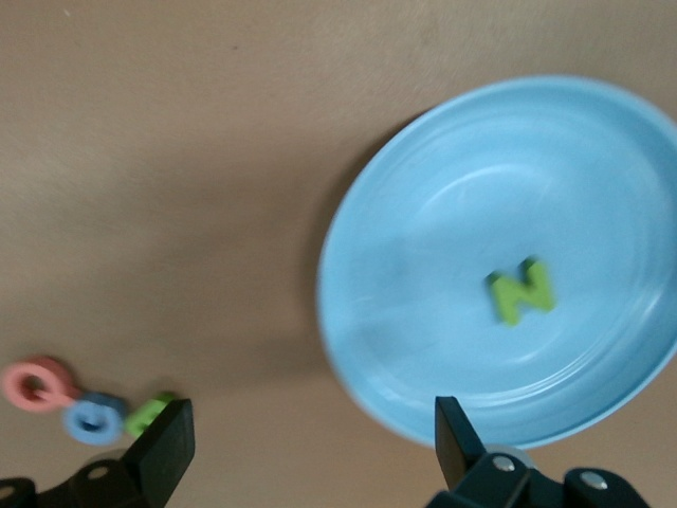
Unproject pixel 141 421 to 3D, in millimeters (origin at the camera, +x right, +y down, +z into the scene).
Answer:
(-119, 99, 242)

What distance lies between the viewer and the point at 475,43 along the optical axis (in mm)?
192

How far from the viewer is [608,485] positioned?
92 millimetres

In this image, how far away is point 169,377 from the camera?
0.789 ft

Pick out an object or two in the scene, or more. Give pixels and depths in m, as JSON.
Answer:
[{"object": "blue plate", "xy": [423, 168], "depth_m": 0.203}]

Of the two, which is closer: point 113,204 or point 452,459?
point 452,459

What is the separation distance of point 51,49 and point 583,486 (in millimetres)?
257

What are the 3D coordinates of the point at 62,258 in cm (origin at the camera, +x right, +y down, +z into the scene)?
(-14.8, 0.2, 21.7)

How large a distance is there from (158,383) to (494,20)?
264 millimetres

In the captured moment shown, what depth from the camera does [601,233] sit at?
0.22 m

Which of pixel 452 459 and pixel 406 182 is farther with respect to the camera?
pixel 406 182

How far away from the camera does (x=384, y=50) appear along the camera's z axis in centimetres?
19.1

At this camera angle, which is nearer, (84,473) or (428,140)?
(84,473)

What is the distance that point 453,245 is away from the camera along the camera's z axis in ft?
0.71

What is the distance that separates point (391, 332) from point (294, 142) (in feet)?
0.38

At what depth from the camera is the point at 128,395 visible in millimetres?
243

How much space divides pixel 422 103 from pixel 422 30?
32 millimetres

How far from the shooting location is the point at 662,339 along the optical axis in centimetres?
22.0
